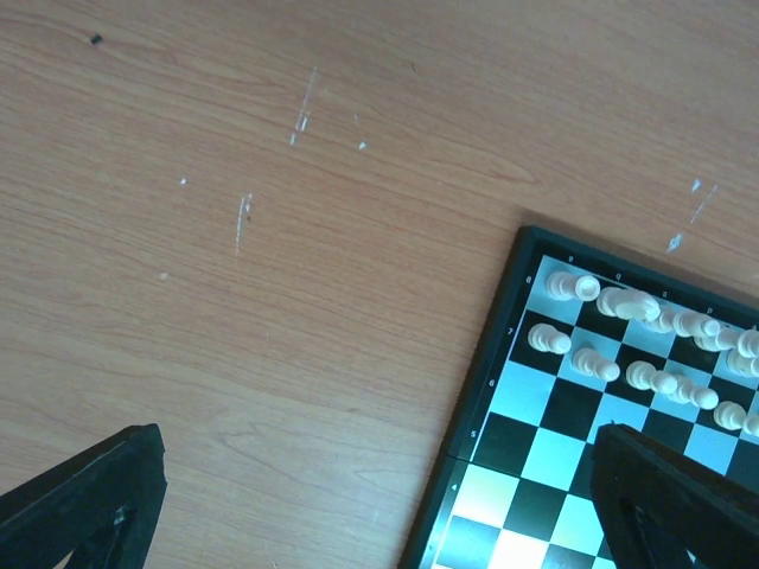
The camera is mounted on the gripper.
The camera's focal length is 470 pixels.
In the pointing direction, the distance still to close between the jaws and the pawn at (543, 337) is 5.9 in.
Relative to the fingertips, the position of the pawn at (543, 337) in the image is higher.
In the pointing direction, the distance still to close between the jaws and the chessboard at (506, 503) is 4.8 in.
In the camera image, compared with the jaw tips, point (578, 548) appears lower.
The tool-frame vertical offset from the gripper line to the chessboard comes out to 6.3 in down.
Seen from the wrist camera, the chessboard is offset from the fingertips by 3.0 in to the right.
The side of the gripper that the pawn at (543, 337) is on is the right.
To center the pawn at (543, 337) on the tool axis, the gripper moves 3.6 in to the right and 2.4 in down.
